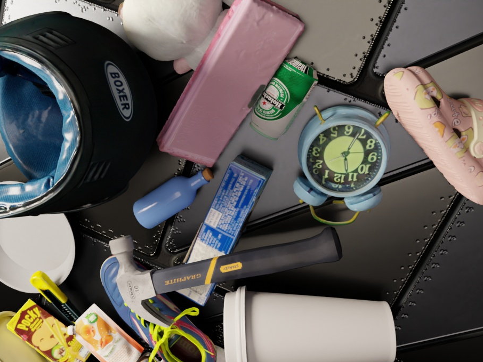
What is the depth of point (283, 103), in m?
0.610
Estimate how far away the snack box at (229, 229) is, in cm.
71.6
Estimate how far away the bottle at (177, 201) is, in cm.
72.5
